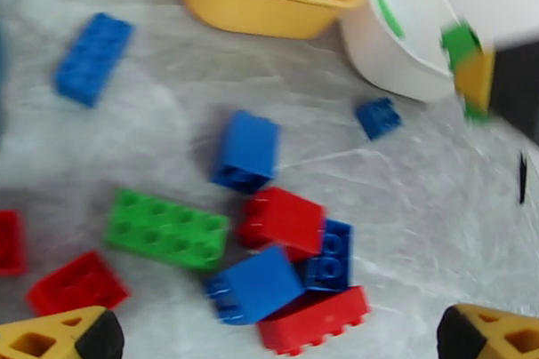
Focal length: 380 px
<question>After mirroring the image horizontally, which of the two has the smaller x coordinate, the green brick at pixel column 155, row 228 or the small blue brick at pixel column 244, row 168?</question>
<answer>the small blue brick</answer>
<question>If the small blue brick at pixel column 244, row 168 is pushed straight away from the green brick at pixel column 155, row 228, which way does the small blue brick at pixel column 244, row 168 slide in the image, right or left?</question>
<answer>right</answer>
